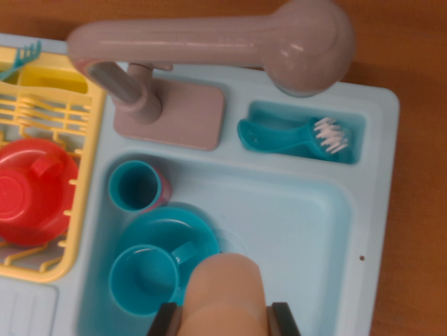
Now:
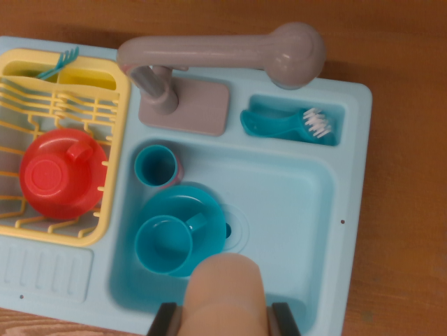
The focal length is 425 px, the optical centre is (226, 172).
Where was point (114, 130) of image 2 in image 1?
[86, 142]
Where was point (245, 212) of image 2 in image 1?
[243, 239]
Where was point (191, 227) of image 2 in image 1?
[177, 259]
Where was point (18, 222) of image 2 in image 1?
out of view
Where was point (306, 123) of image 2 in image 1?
[318, 136]
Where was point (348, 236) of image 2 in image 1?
[368, 276]
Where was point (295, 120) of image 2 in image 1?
[304, 132]
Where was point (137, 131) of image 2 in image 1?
[112, 143]
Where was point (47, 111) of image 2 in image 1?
[11, 118]
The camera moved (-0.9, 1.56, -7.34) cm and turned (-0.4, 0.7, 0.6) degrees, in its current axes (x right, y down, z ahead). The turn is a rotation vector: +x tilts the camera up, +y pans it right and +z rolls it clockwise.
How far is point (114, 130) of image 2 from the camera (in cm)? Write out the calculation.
In image 1: (86, 142)
Lens distortion: small
With the camera's turn undone = (86, 142) rotated by (0.4, -0.7, -0.6) degrees = (80, 140)
Shift in x = 80 - 114 = -34 px
Pixels from centre = 80 - 226 = -146 px
Depth = (focal length * move right - pixels from centre * move ahead) / shift = (425 * (-0.9) - (-146) * (-7.34)) / (-34) = (-382.5 - 1071.64) / (-34) = -1454.14 / (-34) = 42.8 cm
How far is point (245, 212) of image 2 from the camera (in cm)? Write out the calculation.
In image 1: (243, 239)
Lens distortion: small
With the camera's turn undone = (243, 239) rotated by (0.4, -0.7, -0.6) degrees = (238, 236)
Shift in y = 236 - 212 = 24 px
Pixels from centre = 236 - 172 = 64 px
Depth = (focal length * move down - pixels from centre * move ahead) / shift = (425 * 1.56 - 64 * (-7.34)) / 24 = (663 - (-469.76)) / 24 = 1132.76 / 24 = 47.2 cm
